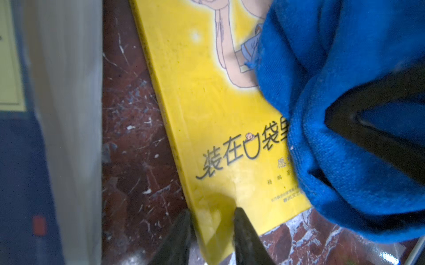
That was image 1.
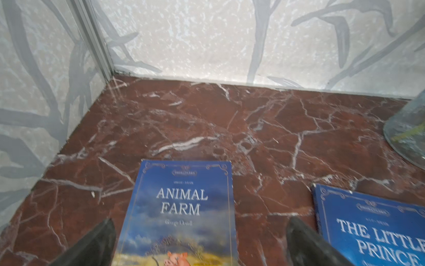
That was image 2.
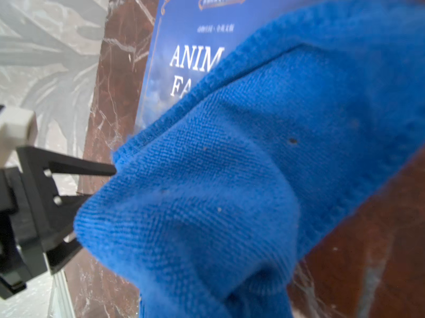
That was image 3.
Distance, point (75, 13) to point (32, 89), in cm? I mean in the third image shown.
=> 13.2
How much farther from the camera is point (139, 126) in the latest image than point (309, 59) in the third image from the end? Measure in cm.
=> 8.2
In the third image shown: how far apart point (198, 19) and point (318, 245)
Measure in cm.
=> 14.1
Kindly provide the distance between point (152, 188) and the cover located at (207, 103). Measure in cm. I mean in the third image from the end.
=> 6.1
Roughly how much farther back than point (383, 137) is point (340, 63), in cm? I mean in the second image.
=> 6.4
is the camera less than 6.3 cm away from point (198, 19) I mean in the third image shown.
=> no
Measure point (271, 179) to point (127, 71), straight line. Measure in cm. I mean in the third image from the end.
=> 11.8
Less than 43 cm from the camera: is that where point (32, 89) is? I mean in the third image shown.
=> yes
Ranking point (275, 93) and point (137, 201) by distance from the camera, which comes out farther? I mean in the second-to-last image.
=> point (275, 93)
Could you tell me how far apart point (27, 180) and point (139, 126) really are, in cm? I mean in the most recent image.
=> 9.5
